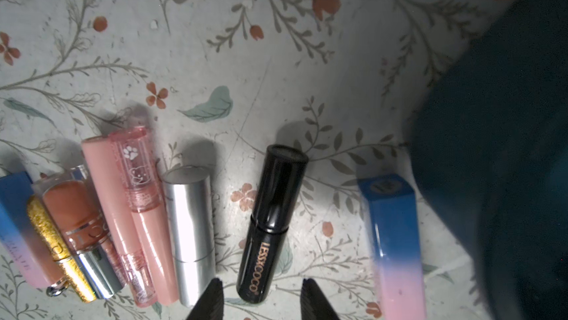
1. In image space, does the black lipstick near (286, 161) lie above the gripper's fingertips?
Yes.
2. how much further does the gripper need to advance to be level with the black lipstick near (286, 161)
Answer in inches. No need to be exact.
The black lipstick near (286, 161) is 1 in ahead.
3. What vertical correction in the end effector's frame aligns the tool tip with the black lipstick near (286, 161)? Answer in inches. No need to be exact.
Move the gripper 2 in up.
